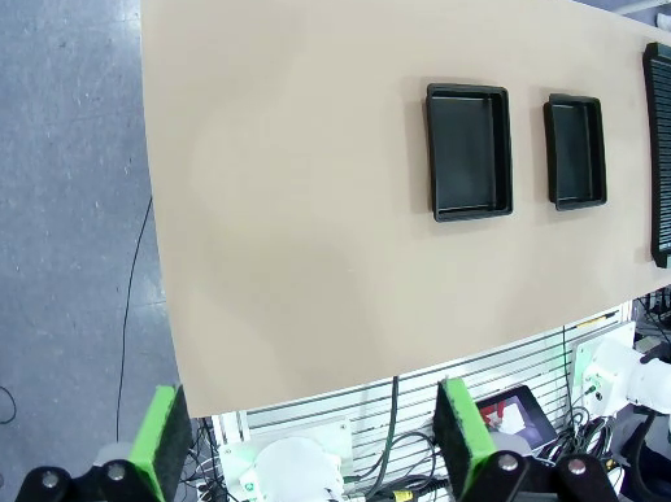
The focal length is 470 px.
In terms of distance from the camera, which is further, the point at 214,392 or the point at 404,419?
the point at 404,419

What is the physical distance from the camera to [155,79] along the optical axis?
0.501 meters

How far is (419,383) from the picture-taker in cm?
85.5

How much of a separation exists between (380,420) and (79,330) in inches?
40.07

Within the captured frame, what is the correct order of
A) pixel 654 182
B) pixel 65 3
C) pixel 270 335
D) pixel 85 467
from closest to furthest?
pixel 270 335 → pixel 654 182 → pixel 65 3 → pixel 85 467

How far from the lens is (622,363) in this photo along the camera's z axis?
3.089 feet

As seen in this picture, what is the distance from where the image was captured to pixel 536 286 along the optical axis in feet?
2.445

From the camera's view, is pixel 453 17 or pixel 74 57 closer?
pixel 453 17

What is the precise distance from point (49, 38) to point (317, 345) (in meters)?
1.265

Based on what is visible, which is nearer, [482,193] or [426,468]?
[482,193]

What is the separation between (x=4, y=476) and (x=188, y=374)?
1414 mm

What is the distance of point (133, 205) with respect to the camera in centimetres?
132.2

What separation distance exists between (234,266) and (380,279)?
7.95 inches

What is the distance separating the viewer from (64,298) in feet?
4.230

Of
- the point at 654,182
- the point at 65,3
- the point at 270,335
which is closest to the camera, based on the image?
the point at 270,335

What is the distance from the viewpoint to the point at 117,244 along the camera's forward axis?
4.343 feet

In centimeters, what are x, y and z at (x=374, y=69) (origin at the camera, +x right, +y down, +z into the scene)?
(5.4, -24.2, 59.3)

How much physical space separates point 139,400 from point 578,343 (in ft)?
4.359

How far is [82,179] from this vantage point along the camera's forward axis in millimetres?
1259

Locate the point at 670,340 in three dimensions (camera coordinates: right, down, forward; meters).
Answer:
(1.655, 0.439, 1.864)

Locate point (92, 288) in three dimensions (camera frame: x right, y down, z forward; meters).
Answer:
(-0.751, 0.118, 1.317)

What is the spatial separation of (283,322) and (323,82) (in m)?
0.314

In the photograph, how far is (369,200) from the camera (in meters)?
0.618
